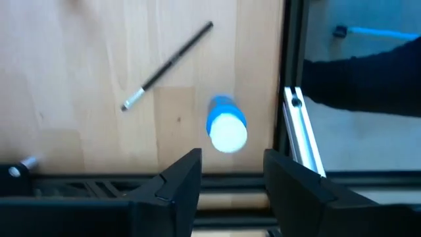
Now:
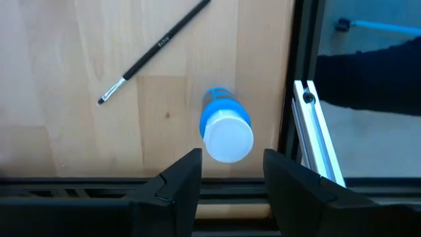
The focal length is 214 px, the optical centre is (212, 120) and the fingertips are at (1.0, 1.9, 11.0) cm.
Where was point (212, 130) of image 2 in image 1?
[215, 131]
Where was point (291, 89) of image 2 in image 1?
[282, 94]
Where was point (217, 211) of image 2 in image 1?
[220, 201]
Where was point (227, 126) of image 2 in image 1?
[227, 127]
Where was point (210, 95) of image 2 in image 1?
[214, 102]
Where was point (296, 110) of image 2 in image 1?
[286, 113]
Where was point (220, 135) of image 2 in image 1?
[221, 135]
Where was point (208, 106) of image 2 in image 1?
[212, 111]
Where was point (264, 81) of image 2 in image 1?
[259, 88]
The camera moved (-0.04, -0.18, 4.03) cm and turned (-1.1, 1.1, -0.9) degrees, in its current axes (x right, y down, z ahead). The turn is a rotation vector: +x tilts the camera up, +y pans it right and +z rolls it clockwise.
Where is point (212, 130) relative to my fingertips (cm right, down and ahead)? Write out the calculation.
In image 1: (215, 131)
Lens distortion: small
With the camera's turn undone = (215, 131) rotated by (1.1, -1.1, 0.9) degrees = (211, 127)
Parallax in y = 127 - 130 = -3 px, too small to triangulate
Depth: about 11.5 cm
Right of the camera = (x - centre x) * depth / focal length = (212 - 212) * 11.5 / 214 = 0.0 cm
Down from the camera = (y - centre y) * depth / focal length = (130 - 120) * 11.5 / 214 = 0.5 cm
From the fingertips = (right, down, depth) - fingertips = (0.0, 0.5, 11.5) - (1.0, 1.9, 11.0) = (-1.0, -1.4, 0.5) cm
Would the fingertips close on that exact spot? maybe
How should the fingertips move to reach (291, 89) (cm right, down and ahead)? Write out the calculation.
In image 1: (282, 94)
Lens distortion: small
With the camera's turn undone = (282, 94) rotated by (1.1, -1.1, 0.9) degrees = (278, 91)
Parallax in x = 278 - 291 = -13 px
Pixels from centre = 278 - 212 = 66 px
Depth = (focal length * move right - pixels from centre * move ahead) / parallax = (214 * (-0.04) - 66 * 4.03) / (-13) = (-8.56 - 265.98) / (-13) = -274.54 / (-13) = 21.1 cm
Right of the camera = (x - centre x) * depth / focal length = (291 - 212) * 21.1 / 214 = 7.8 cm
Down from the camera = (y - centre y) * depth / focal length = (89 - 120) * 21.1 / 214 = -3.1 cm
From the fingertips = (right, down, depth) - fingertips = (7.8, -3.1, 21.1) - (1.0, 1.9, 11.0) = (6.8, -5.0, 10.1) cm
Would the fingertips close on that exact spot? no
